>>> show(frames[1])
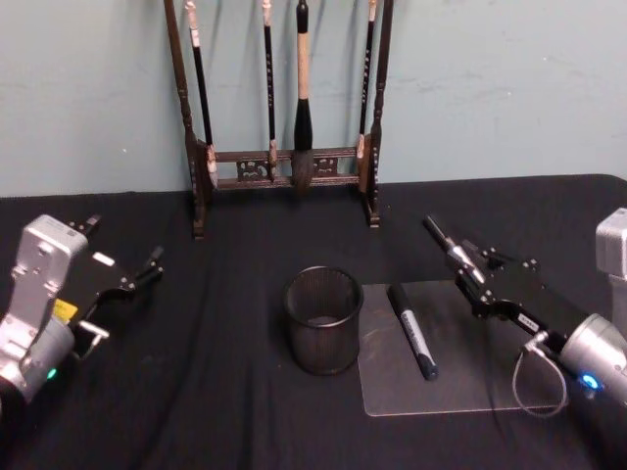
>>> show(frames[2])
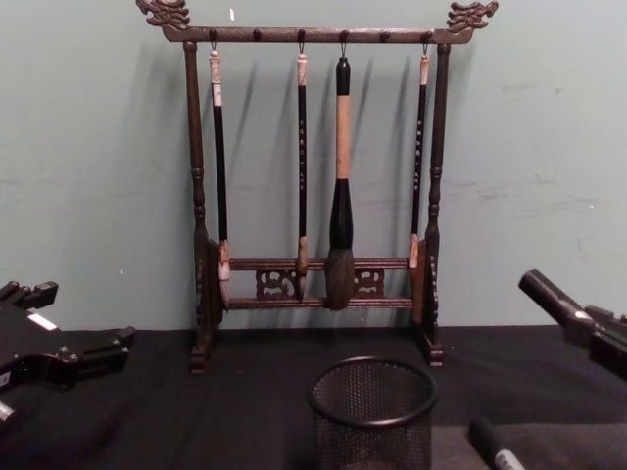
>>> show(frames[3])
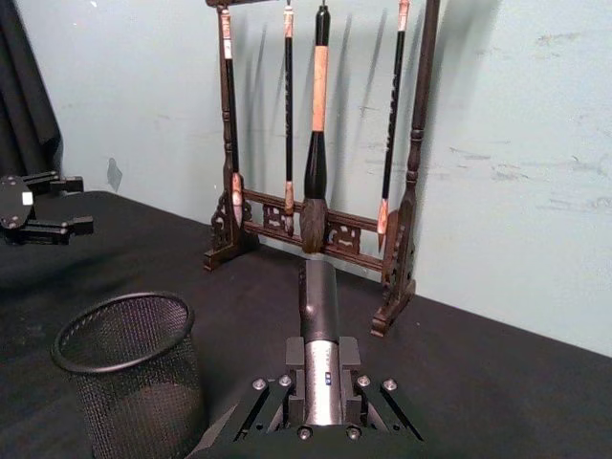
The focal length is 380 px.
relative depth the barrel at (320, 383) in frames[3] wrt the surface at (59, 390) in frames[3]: -18 cm
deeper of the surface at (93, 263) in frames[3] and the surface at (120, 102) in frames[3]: the surface at (120, 102) in frames[3]
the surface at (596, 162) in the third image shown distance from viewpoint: 32 cm
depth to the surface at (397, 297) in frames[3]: 41 cm
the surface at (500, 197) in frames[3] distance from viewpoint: 38 cm
